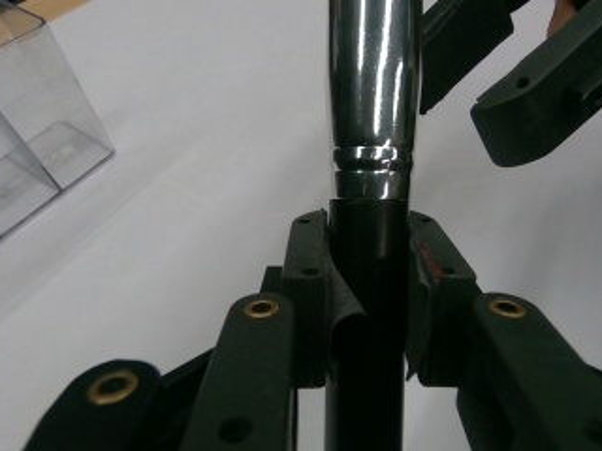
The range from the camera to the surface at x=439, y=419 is 172 mm.
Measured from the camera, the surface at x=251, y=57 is 332 mm away.
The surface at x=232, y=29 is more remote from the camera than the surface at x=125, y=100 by 54 mm.
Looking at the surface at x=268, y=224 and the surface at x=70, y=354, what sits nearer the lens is the surface at x=70, y=354.
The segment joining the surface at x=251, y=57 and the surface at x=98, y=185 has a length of 159 mm.
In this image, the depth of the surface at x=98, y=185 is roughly 255 mm.
